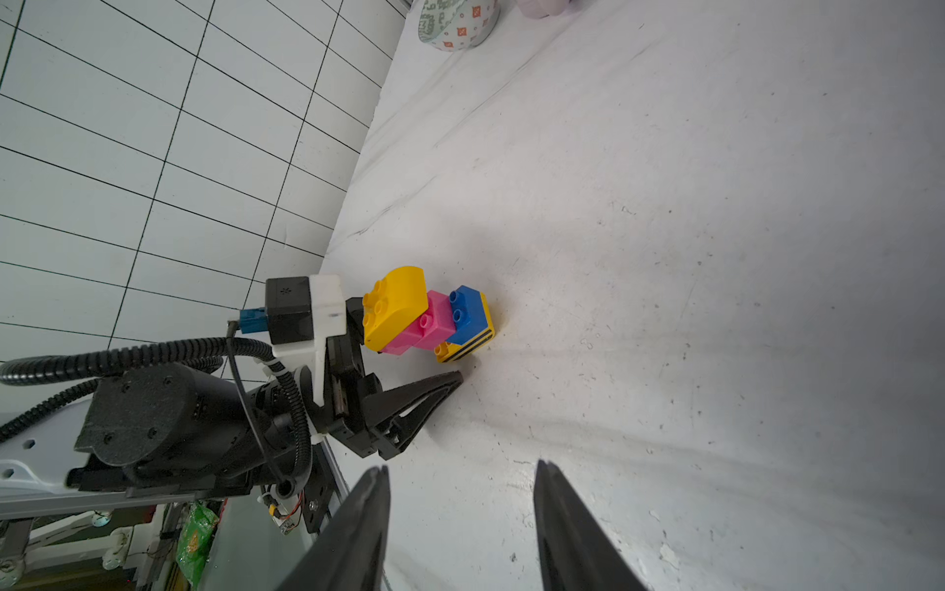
How far the fingers are from the patterned bowl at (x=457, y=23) in inches?
16.2 in
how far ahead of the gripper tips is the blue brick at (x=470, y=318) along its axis
(Unit: inches)
6.0 in
Does reaching the lego at (x=395, y=302) mean moving the hand left or right?
Left
Which way is the blue brick at (x=470, y=318) from the fingertips, left or right, and how far in inches?
0.3 in right
At what distance from the camera does the lego at (x=395, y=302) appear in inches?
8.8 in
